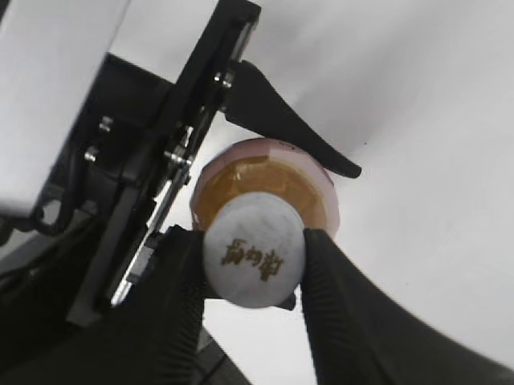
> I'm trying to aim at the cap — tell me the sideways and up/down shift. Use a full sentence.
Along its own axes, the gripper should go toward the cap by 0 millimeters to the left and 11 millimeters up.
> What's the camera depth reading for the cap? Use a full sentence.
The estimated depth of the cap from the camera is 108 millimeters.
